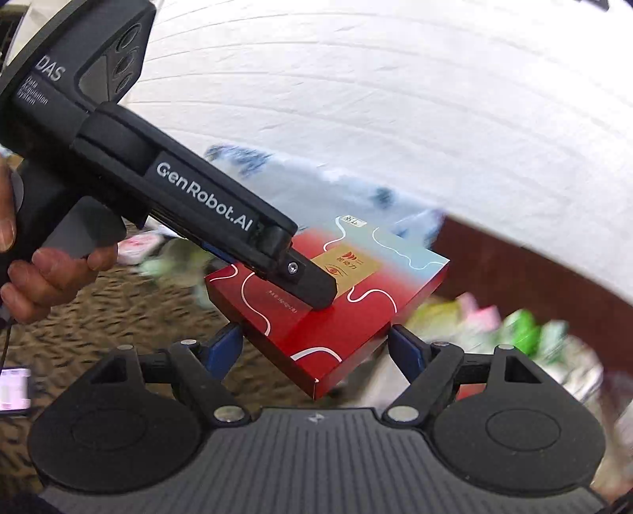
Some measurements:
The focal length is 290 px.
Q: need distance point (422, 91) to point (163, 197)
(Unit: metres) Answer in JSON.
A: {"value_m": 0.448}
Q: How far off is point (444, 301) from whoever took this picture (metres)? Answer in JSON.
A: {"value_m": 0.392}
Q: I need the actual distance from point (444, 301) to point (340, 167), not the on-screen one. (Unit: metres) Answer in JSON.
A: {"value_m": 0.268}
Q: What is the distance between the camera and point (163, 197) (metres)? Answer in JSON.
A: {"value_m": 0.073}
